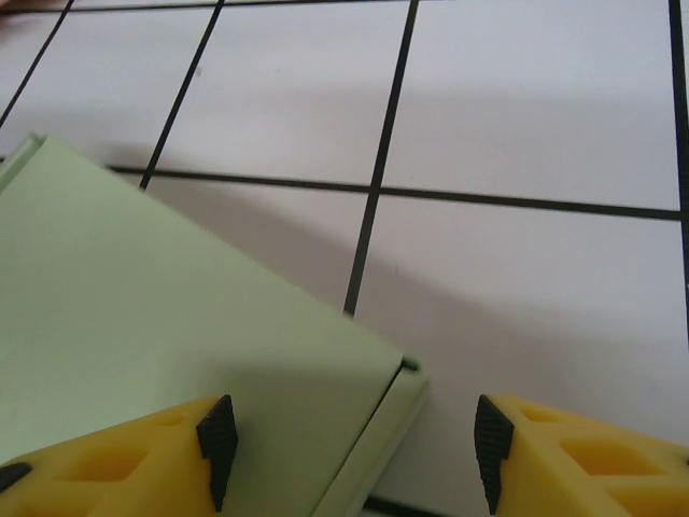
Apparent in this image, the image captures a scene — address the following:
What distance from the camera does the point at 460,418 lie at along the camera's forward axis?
123 millimetres

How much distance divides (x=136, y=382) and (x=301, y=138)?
11.0 centimetres

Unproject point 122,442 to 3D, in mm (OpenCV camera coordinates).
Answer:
(-38, 30, 71)

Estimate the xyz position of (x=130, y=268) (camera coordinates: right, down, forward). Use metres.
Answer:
(-0.060, 0.002, 0.118)

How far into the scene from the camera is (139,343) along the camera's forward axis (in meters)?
0.11

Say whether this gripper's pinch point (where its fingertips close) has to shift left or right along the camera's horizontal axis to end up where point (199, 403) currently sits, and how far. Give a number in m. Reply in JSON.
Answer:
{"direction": "left", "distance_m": 0.031}

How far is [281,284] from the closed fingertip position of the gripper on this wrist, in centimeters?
3.8

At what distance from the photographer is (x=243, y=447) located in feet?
0.32

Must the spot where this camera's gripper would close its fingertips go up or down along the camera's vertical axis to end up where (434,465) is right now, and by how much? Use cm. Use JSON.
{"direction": "down", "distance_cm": 2.3}

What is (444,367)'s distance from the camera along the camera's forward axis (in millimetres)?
129

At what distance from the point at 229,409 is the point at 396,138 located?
11.6cm

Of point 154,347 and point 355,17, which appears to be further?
point 355,17

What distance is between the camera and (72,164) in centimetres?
13.7

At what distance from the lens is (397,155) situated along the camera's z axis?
16.0cm

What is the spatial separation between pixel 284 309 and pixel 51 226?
82 mm

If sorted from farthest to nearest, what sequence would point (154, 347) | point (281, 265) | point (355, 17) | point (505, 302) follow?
point (355, 17) → point (281, 265) → point (505, 302) → point (154, 347)

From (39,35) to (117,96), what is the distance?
0.274ft

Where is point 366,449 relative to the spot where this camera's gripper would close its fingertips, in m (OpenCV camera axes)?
(0.003, 0.007, 0.001)

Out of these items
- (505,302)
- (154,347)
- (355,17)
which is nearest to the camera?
(154,347)

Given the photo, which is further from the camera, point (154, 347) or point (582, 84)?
point (582, 84)

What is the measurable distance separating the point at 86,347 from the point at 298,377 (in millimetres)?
60

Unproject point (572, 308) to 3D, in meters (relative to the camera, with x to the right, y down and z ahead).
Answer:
(0.069, 0.014, 0.128)

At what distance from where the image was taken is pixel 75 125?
20.4cm

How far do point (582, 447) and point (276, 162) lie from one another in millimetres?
141

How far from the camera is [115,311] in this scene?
0.376ft

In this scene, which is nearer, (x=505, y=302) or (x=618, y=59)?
(x=505, y=302)

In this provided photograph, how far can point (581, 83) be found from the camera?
6.13 inches
